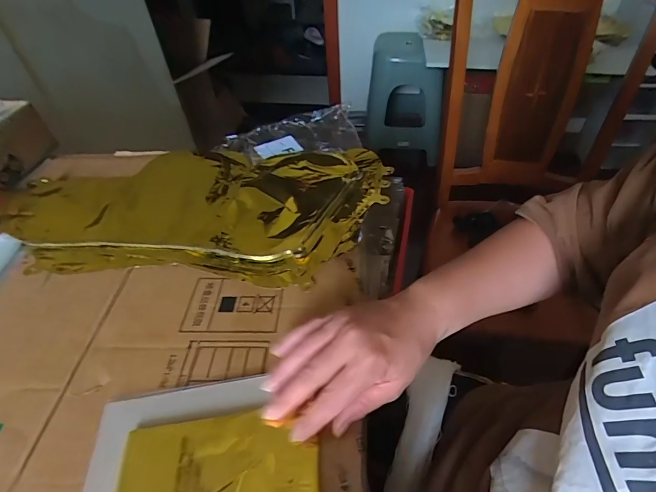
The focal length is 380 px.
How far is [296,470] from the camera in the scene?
0.909 feet

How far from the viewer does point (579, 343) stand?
2.299ft

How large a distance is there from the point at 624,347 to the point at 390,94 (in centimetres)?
222.6

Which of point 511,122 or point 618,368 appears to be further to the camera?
point 511,122

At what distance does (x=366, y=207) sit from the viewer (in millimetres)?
469

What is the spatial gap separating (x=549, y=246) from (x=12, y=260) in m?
0.56

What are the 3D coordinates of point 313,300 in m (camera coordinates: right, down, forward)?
(-0.012, 0.056, 0.392)

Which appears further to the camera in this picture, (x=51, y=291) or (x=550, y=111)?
(x=550, y=111)

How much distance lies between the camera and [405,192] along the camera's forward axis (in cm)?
88.6

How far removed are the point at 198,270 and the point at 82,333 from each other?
0.11m

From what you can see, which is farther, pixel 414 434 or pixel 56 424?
pixel 414 434

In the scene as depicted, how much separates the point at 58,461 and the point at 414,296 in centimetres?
29.4

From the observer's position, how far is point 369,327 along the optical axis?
289mm

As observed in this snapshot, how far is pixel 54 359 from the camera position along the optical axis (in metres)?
0.36

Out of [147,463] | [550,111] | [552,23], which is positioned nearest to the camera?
[147,463]

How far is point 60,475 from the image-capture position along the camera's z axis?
0.29 metres

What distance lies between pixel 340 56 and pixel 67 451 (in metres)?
2.03

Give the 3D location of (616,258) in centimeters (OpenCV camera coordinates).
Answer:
(23.1, 1.0, 28.0)

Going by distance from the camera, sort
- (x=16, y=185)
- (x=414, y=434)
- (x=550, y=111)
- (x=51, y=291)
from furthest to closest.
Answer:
1. (x=550, y=111)
2. (x=16, y=185)
3. (x=414, y=434)
4. (x=51, y=291)

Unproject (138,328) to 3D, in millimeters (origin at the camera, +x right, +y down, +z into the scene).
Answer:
(-175, 78, 376)

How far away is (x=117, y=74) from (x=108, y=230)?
38.10 inches

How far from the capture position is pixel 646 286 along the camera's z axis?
0.641 ft

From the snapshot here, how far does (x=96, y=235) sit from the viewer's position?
0.47 meters
